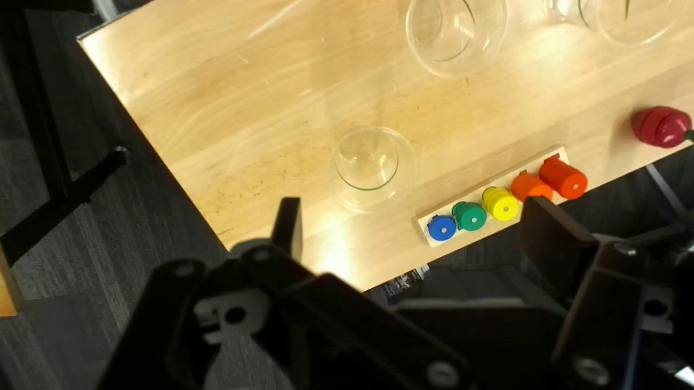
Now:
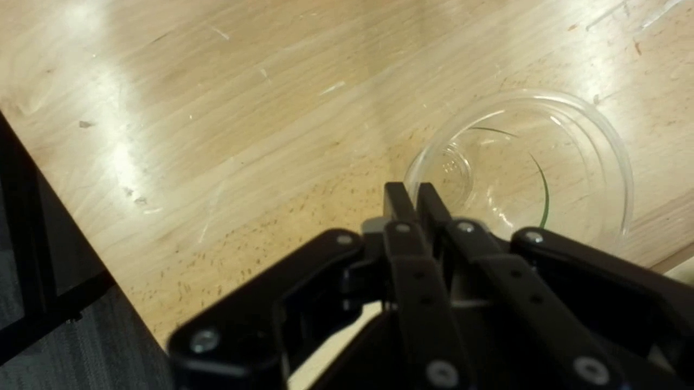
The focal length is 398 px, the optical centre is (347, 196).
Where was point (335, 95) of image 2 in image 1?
[306, 96]
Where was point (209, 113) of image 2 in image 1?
[236, 102]
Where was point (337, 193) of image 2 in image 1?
[305, 148]
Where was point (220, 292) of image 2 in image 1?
[241, 197]
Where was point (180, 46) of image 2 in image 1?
[219, 63]
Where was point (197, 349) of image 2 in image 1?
on the gripper
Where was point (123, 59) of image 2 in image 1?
[186, 68]
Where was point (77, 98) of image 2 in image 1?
[159, 89]
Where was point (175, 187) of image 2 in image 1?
[217, 141]
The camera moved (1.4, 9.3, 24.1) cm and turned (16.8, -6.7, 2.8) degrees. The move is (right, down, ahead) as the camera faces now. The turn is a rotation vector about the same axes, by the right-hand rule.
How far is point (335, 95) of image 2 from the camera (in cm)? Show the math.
In image 1: (306, 96)
Lens distortion: small
Corrected for the turn = (306, 96) rotated by (-16.8, 6.7, -2.8) degrees = (352, 216)
Disparity in y = 216 - 95 = 121 px
Pixels from centre = 216 - 196 = 20 px
Depth = (focal length × move down - pixels from centre × move ahead) / disparity = (398 × 9.3 - 20 × 24.1) / 121 = (3701.4 - 482) / 121 = 3219.4 / 121 = 26.6 cm
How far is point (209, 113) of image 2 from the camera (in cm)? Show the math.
In image 1: (236, 102)
Lens distortion: small
Corrected for the turn = (236, 102) rotated by (-16.8, 6.7, -2.8) degrees = (286, 225)
Disparity in y = 225 - 113 = 112 px
Pixels from centre = 225 - 196 = 29 px
Depth = (focal length × move down - pixels from centre × move ahead) / disparity = (398 × 9.3 - 29 × 24.1) / 112 = (3701.4 - 698.9) / 112 = 3002.5 / 112 = 26.8 cm
